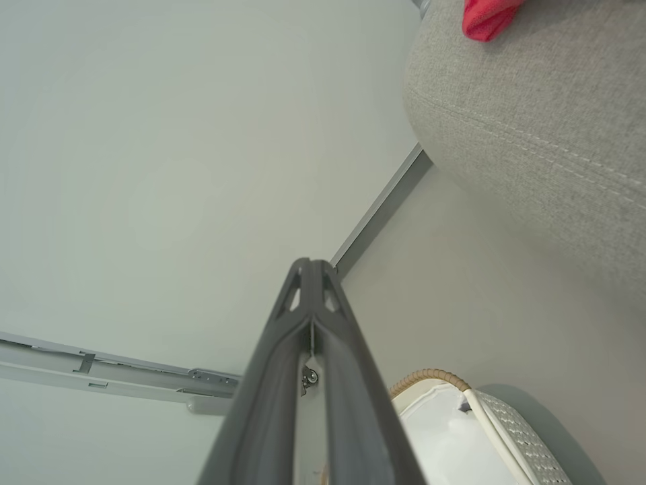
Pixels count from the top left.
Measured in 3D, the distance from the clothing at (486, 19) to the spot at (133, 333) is 85.2 cm.
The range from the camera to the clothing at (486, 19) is 20.4 cm.
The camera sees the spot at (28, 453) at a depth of 50.7 cm.
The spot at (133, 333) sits 75.0 cm from the camera.
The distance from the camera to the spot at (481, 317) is 52.8 cm.
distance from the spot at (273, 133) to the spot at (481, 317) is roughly 46.3 cm
